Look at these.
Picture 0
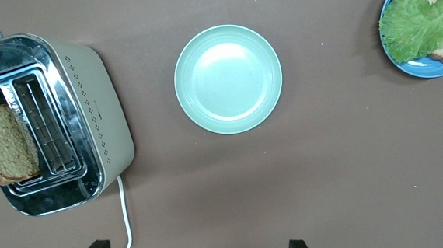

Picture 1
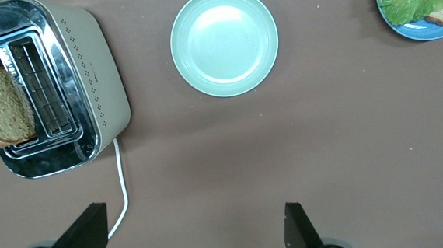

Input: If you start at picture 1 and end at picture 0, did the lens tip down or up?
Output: Up
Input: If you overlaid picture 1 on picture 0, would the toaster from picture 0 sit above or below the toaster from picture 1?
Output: Below
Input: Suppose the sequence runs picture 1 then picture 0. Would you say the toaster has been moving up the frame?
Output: No
